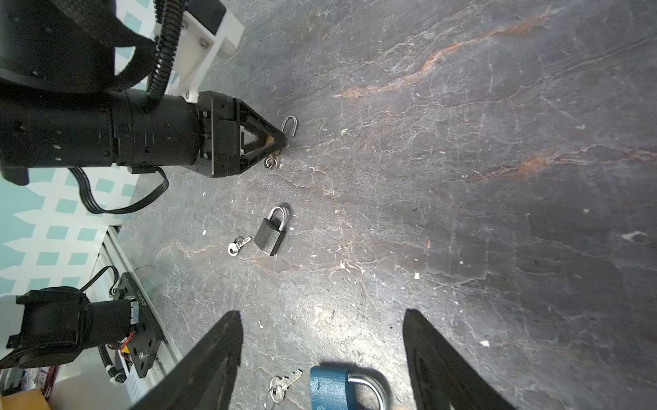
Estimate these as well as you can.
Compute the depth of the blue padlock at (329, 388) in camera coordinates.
That's 18.2 centimeters.
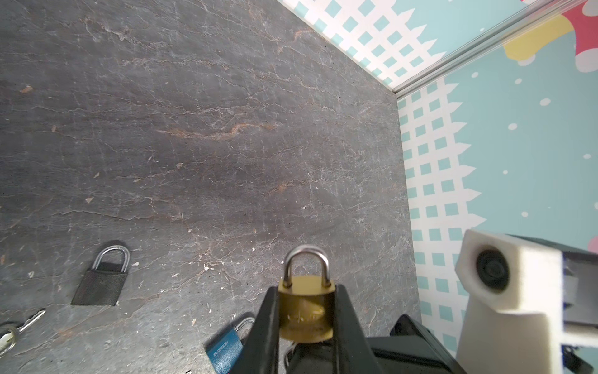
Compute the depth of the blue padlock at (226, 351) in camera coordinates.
That's 24.4 centimeters.
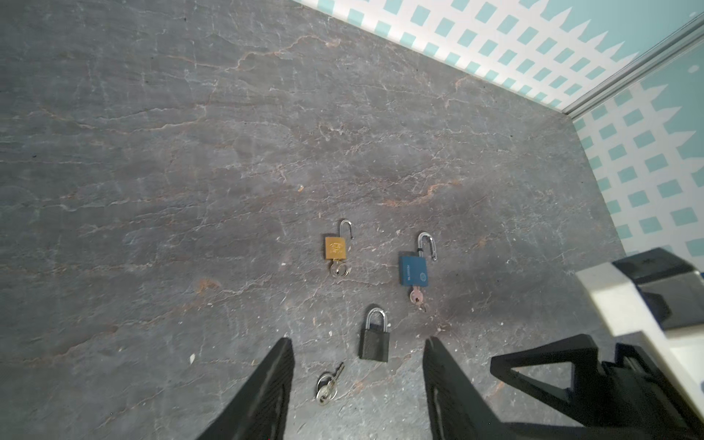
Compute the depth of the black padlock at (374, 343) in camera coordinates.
That's 26.7 centimeters.
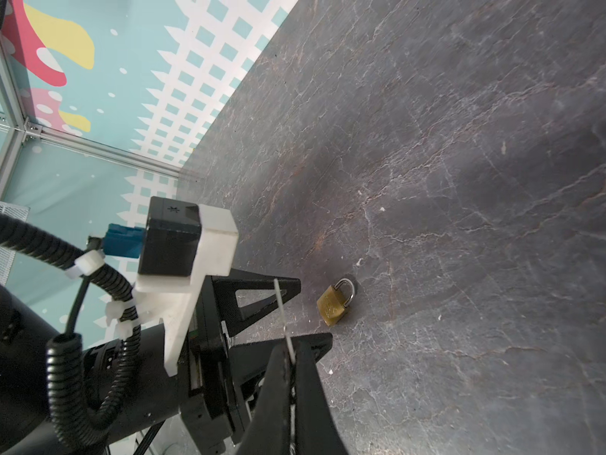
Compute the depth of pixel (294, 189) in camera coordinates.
That's 31.9 centimeters.
